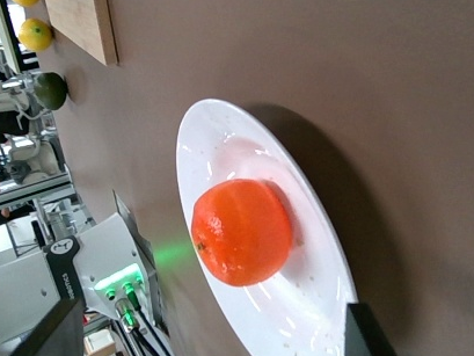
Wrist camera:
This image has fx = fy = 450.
Could you tell me the width of the orange near <240, 227>? Answer in a sentence.
The physical width of the orange near <240, 227> comes out to 0.067 m.
Tell me how far into the scene the orange near <240, 227> sits, measured from the camera. Answer in a sentence.
The orange near <240, 227> sits 0.282 m from the camera.
